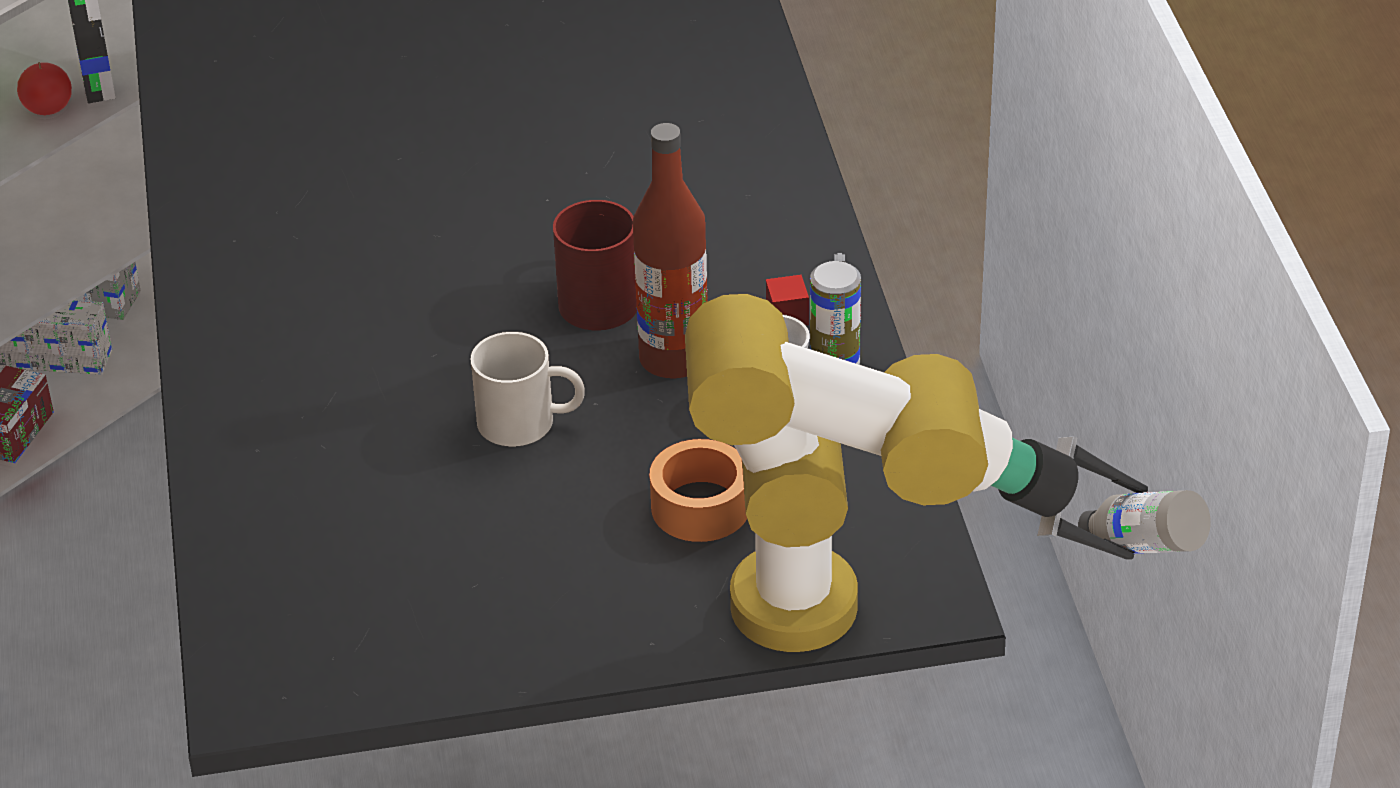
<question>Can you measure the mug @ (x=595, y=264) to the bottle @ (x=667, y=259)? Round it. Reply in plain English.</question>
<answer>Best guess: 14 cm.</answer>
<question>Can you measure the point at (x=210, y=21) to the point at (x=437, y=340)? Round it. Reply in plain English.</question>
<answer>Best guess: 70 cm.</answer>
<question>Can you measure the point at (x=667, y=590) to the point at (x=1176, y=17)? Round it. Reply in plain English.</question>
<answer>Best guess: 246 cm.</answer>
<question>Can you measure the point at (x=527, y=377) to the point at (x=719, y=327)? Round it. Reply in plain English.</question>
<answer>Best guess: 42 cm.</answer>
